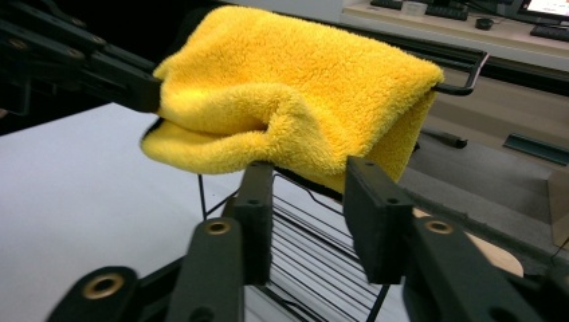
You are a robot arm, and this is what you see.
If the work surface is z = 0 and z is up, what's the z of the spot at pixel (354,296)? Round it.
It's 0 cm up.

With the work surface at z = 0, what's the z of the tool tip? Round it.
I'd estimate 24 cm.

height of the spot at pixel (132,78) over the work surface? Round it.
Its height is 24 cm.

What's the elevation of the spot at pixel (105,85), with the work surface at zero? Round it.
Its height is 24 cm.

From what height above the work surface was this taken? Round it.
It's 31 cm up.

